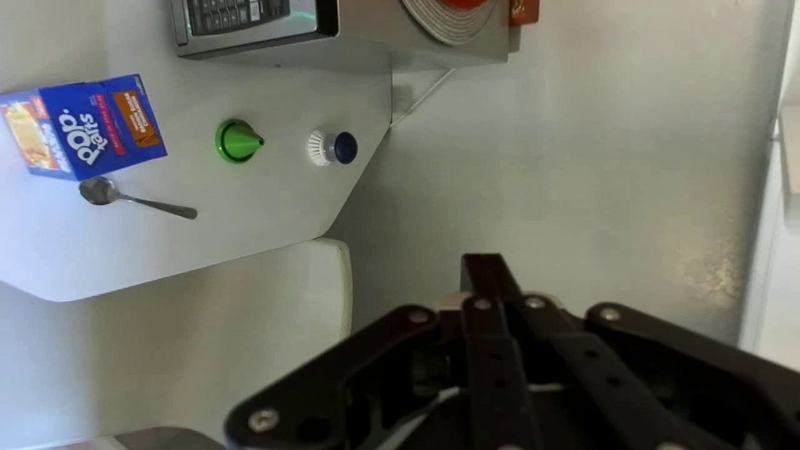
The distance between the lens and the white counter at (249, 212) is 78.4cm.
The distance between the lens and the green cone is 71.0cm.
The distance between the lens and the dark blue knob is 85.2cm.
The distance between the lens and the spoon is 63.3cm.
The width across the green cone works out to 6.9cm.
